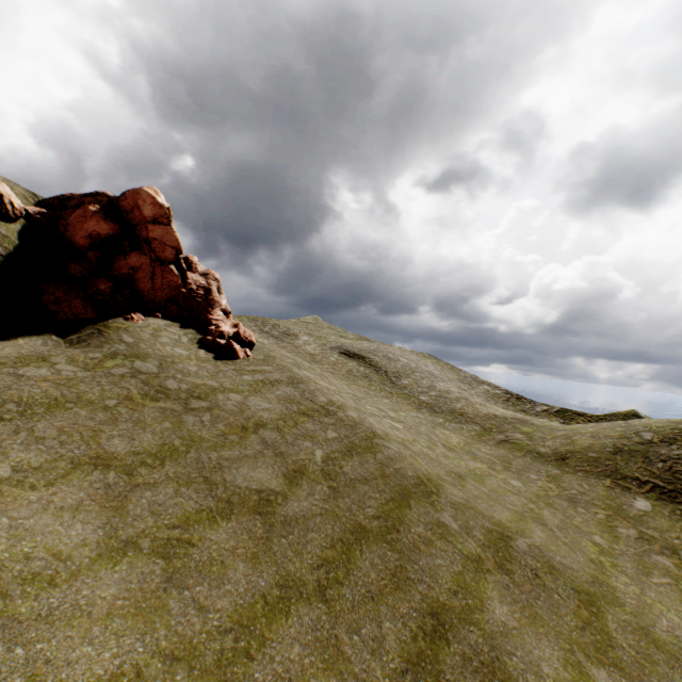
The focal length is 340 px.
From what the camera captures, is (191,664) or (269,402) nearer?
(191,664)

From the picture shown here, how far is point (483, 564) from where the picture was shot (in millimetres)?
11844

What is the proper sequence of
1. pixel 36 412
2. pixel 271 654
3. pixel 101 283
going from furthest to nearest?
pixel 101 283, pixel 36 412, pixel 271 654

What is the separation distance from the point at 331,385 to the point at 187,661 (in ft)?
56.7

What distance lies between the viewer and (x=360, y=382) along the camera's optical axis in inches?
1449

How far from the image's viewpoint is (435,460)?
18.3 metres

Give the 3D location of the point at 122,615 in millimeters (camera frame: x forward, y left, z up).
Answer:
(7320, 4701, -5891)

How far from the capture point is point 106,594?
7.55 meters

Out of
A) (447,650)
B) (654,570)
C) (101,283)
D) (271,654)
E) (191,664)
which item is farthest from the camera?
(101,283)

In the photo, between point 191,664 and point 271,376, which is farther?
point 271,376

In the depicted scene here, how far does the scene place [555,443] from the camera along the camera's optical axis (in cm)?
2719

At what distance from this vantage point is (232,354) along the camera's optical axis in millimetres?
21016

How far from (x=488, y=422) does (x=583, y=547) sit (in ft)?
51.7

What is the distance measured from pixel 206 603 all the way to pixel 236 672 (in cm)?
161

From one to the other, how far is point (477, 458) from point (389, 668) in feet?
57.6

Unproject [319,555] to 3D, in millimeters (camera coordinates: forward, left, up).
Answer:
(10438, 669, -6572)

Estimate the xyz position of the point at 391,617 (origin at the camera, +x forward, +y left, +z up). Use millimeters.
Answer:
(9297, -1380, -7539)

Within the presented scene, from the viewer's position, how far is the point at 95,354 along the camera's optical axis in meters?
15.8

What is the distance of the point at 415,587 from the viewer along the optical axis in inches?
402

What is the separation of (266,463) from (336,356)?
99.0ft

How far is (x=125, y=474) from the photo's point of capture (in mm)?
10773

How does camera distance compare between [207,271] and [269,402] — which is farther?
[207,271]

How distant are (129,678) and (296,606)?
3814 mm
